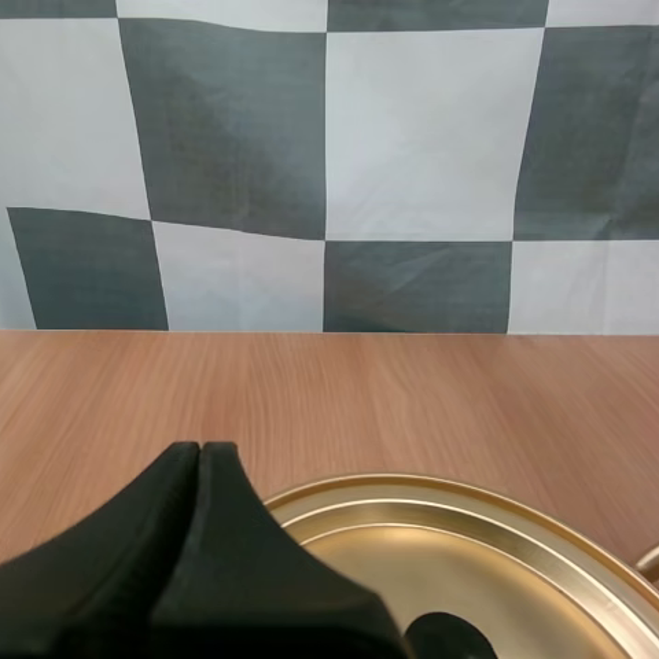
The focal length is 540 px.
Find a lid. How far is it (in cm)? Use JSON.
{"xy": [499, 570], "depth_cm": 19.7}
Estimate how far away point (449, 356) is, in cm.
42.0
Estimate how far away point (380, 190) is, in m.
0.425
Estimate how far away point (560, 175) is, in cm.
41.6
